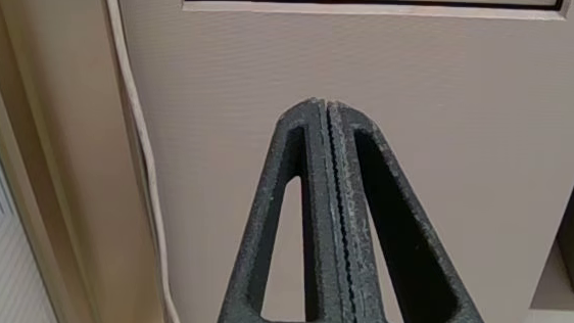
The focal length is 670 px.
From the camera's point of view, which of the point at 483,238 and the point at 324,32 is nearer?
the point at 324,32

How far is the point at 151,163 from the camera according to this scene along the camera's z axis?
1.939ft

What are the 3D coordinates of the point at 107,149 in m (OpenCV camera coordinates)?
(-0.158, -0.011, 0.583)

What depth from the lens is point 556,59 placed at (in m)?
0.55

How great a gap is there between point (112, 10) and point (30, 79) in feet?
0.31

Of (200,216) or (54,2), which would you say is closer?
(54,2)

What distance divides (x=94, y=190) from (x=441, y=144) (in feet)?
1.06

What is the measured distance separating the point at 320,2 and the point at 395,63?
8.2cm

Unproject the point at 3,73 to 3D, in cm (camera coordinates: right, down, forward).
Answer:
(-20.8, -6.5, 48.1)

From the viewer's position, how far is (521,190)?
2.128 feet

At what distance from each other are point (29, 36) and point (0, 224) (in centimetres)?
15.2

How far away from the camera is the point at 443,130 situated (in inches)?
23.87

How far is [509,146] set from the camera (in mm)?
614

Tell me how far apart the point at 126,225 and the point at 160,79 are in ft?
0.52

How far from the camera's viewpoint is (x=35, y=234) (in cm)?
58.6

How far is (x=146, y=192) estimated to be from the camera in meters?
0.62

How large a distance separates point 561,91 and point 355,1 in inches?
7.58

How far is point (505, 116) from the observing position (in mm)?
592

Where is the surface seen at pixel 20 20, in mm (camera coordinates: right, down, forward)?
(-197, -104, 486)

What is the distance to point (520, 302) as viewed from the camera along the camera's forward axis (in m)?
0.75
